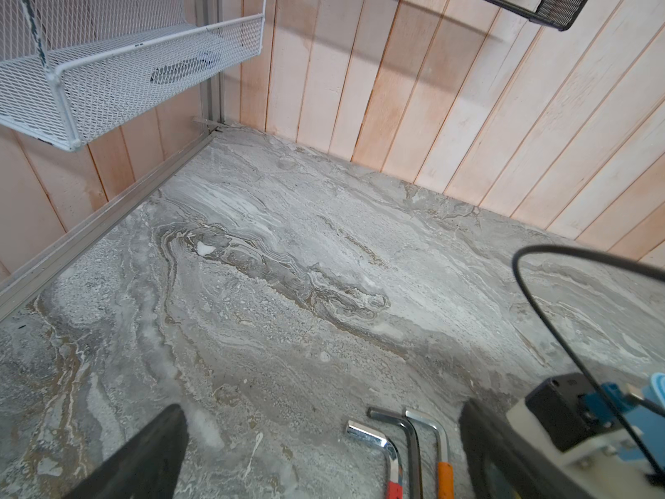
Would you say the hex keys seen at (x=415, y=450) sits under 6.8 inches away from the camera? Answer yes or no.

no

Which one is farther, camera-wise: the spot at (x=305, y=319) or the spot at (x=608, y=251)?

the spot at (x=608, y=251)

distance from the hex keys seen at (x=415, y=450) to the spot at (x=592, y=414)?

approximately 5.2 inches

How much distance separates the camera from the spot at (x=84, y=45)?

approximately 11.3 inches

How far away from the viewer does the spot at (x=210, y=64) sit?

approximately 12.7 inches

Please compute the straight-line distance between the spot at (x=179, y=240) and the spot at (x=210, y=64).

approximately 7.6 inches

